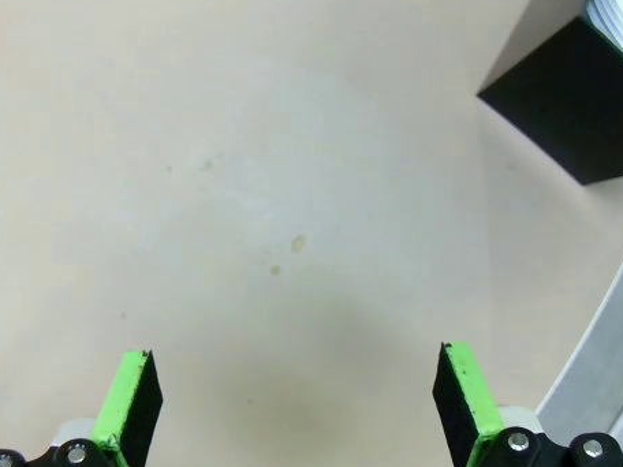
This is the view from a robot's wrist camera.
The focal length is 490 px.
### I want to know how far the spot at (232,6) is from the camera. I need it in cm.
approximately 32.9 cm

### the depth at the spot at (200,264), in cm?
approximately 32.0 cm

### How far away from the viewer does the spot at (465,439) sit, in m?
approximately 0.108 m

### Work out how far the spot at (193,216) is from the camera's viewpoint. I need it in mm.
approximately 321 mm

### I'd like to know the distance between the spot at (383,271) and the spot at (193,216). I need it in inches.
approximately 5.2 in

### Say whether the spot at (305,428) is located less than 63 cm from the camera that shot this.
yes

